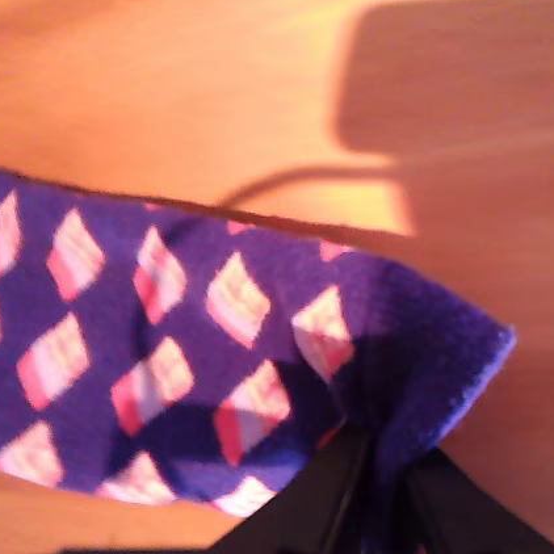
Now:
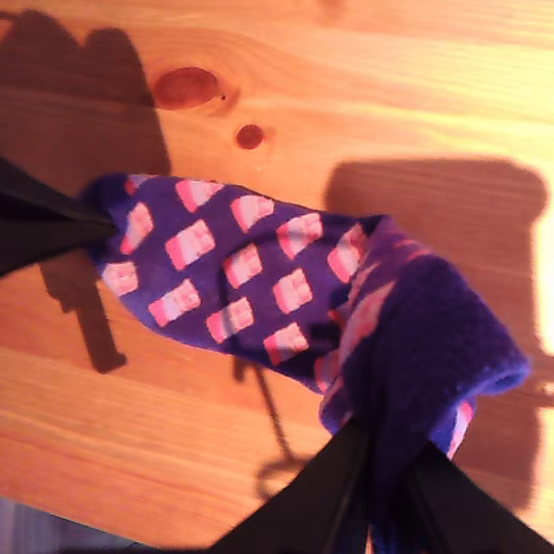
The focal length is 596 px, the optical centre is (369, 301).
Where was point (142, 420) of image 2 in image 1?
[6, 536]
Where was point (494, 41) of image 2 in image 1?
out of view
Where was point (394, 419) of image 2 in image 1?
on the gripper
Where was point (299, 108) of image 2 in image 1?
out of view
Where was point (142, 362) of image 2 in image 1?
out of view
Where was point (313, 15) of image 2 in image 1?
out of view
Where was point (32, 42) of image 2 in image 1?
out of view
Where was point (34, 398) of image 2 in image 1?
out of view
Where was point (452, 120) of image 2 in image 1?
out of view
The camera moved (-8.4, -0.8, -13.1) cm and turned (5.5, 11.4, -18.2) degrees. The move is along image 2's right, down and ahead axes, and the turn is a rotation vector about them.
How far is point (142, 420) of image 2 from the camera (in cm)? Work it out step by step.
Same point in image 1: (6, 536)
Lens distortion: small
With the camera's turn undone = (6, 536) rotated by (-5.5, -11.4, 18.2) degrees = (-283, 477)
Disparity in x = -283 - 142 = -425 px
Pixels from centre = -283 - 369 = -652 px
Depth = (focal length * move right - pixels from centre * move ahead) / disparity = (596 * (-8.4) - (-652) * (-13.1)) / (-425) = (-5006.4 - 8541.2) / (-425) = -13547.6 / (-425) = 31.9 cm
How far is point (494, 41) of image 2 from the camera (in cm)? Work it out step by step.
Same point in image 1: out of view, so can't triangulate
Estimated depth: about 26.2 cm
